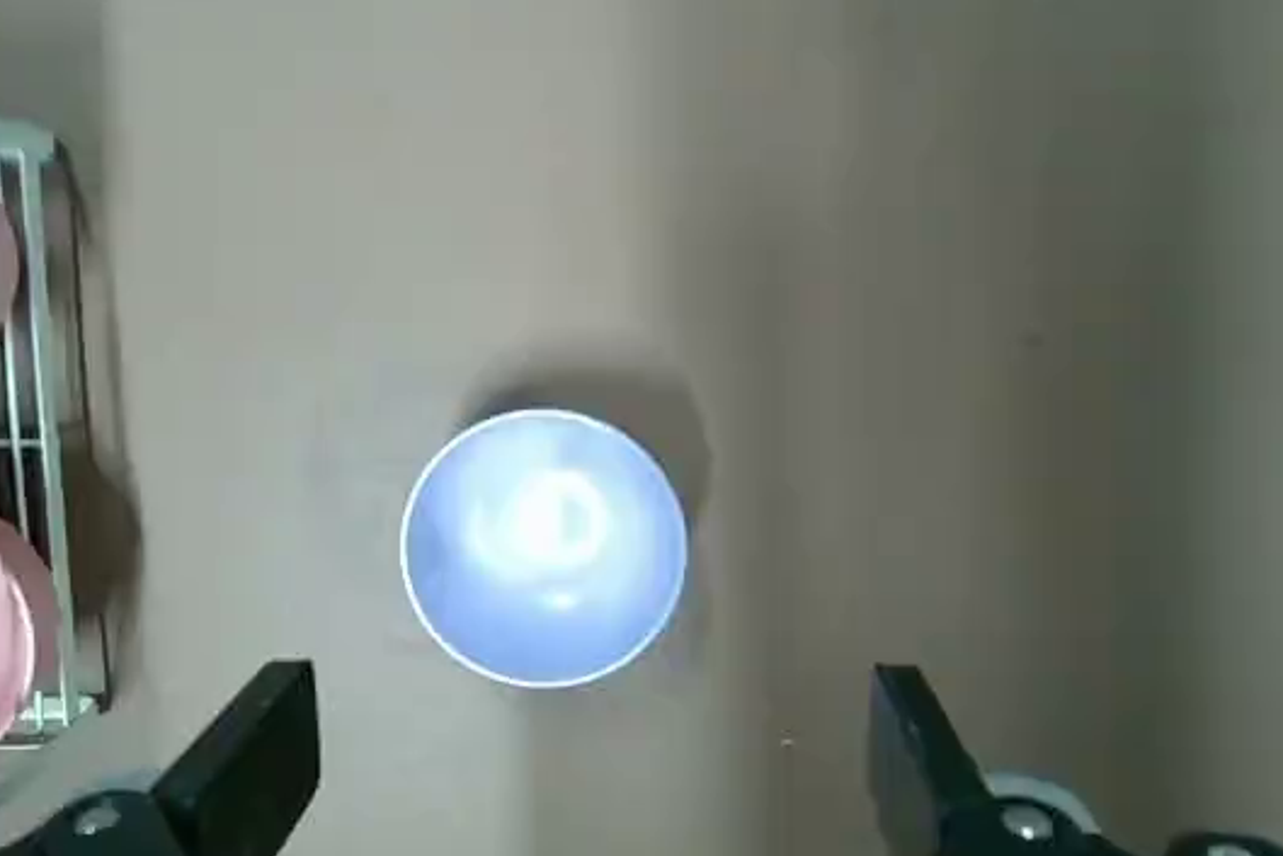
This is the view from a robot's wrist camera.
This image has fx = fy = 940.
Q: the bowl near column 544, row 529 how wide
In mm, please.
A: About 141 millimetres
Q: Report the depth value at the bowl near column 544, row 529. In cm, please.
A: About 49.8 centimetres
